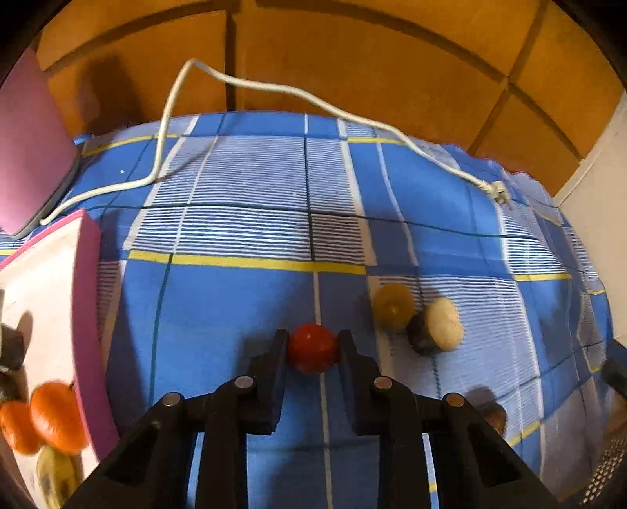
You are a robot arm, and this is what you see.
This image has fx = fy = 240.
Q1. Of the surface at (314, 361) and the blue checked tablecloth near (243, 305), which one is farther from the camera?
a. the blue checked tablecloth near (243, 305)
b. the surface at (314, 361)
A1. a.

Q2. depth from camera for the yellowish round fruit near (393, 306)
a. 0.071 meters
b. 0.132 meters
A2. b.

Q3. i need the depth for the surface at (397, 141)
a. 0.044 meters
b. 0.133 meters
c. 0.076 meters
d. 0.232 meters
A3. d.

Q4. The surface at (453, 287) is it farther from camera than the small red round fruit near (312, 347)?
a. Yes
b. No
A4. a.

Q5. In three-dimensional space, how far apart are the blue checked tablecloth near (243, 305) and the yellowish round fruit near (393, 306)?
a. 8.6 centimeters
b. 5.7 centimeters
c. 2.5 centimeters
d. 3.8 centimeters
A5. a.

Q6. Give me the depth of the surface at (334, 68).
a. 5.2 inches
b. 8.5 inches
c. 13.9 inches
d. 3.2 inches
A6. b.

